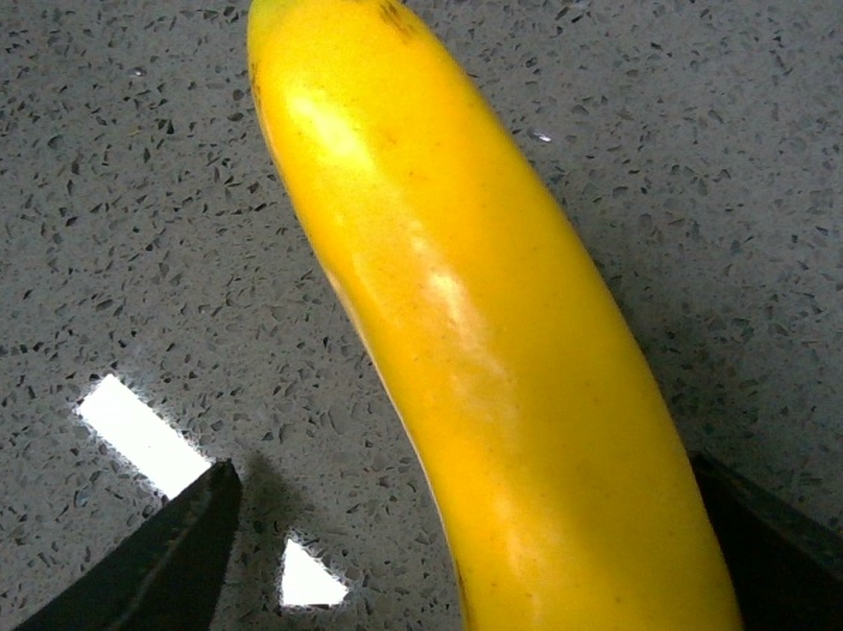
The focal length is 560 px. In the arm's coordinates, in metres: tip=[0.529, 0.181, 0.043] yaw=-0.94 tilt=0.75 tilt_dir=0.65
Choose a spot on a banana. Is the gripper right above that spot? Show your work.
Banana: at (521, 387)
Where the gripper would land: (435, 471)
Offset right in the picture ≈ 0.009 m
Offset up in the picture ≈ 0.011 m
Picture right, in the arm's axes = (cos(yaw), sin(yaw)) = (cos(-0.94), sin(-0.94)) = (0.590, -0.808)
Picture up, in the arm's axes = (-sin(yaw), cos(yaw)) = (0.808, 0.590)
Move = offset right × picture right + offset up × picture up = 0.009 × (0.590, -0.808) + 0.011 × (0.808, 0.590) = (0.014, -0.001) m
Target = tip + move = (0.529, 0.181) + (0.014, -0.001) = (0.543, 0.180) m
Length of the move = √(0.014² + (-0.001)²) = 0.014 m
Lined up (within 0.02 m)? 0.014 < 0.02, so yes
